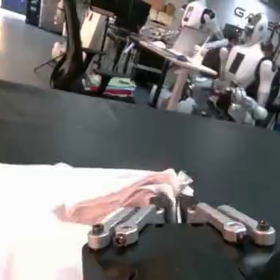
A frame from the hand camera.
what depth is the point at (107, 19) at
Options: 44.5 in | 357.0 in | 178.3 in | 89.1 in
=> 89.1 in
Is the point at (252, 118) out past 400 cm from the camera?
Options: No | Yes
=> No
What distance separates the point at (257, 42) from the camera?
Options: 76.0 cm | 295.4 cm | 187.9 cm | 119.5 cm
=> 187.9 cm
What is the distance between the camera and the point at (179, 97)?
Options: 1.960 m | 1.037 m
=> 1.960 m
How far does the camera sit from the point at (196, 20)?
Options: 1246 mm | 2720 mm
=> 2720 mm
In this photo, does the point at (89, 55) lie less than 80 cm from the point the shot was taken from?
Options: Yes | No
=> No
